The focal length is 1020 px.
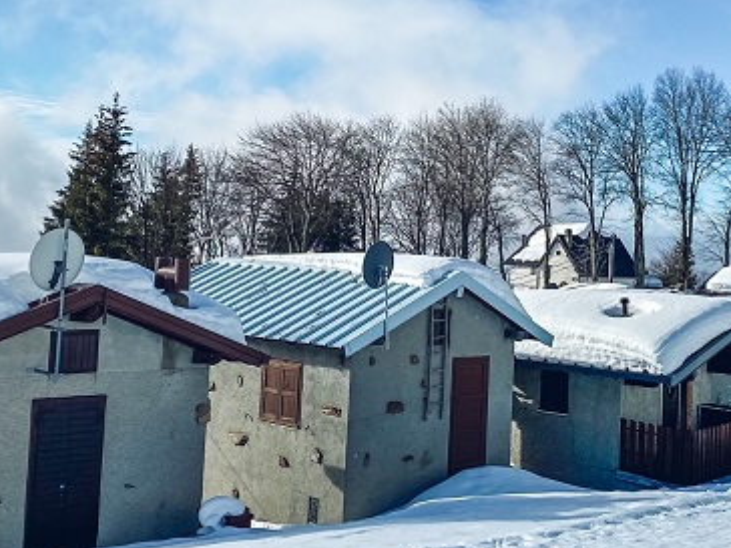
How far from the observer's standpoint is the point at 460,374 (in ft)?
61.7

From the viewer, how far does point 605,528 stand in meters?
12.4

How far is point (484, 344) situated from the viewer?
19.2m

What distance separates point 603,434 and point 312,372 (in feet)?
24.0

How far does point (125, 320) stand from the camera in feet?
44.9

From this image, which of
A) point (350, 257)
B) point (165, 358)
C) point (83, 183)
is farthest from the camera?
point (83, 183)

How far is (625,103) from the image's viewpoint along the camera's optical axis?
59249 millimetres

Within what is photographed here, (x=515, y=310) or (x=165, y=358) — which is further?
(x=515, y=310)

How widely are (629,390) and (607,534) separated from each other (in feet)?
32.0

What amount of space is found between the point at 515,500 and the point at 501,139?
4588cm

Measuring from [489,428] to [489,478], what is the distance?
61.9 inches

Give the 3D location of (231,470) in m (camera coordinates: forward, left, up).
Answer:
(19.16, 2.40, -3.56)

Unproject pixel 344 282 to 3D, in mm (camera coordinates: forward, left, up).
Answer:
(19181, 371, -136)

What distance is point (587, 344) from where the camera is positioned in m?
21.7

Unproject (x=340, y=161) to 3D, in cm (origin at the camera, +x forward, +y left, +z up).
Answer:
(5829, 138, 645)

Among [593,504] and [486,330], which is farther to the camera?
[486,330]

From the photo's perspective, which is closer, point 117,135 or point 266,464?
point 266,464

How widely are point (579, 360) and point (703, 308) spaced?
323 cm

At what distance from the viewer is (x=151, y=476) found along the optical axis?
1404 centimetres

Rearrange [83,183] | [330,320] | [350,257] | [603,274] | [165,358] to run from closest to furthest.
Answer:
[165,358] < [330,320] < [350,257] < [83,183] < [603,274]

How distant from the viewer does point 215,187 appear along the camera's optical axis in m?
59.8

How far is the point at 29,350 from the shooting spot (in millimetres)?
12940

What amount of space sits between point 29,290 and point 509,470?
9.43 m
